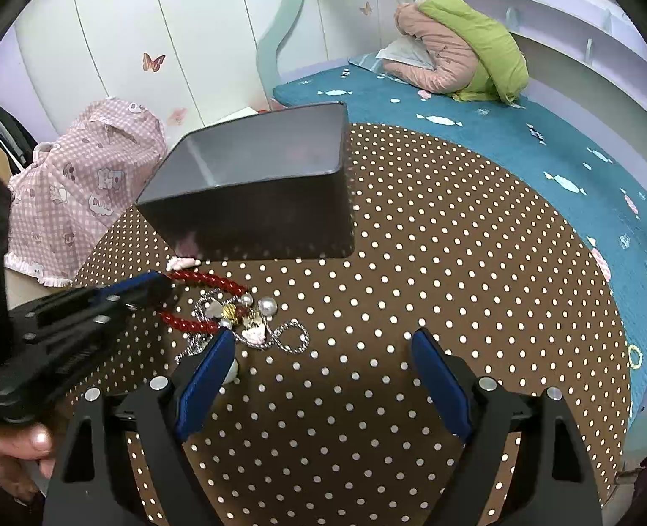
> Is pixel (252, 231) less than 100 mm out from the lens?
no
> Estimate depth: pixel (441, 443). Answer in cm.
Roughly 9.8 cm from the viewpoint.
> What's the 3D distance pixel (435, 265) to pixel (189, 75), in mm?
Estimated: 1412 mm.
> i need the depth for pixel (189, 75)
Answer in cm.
About 91.7 cm from the camera.
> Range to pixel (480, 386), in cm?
6.4 cm from the camera.
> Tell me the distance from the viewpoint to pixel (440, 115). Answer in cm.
That's 79.3 cm.
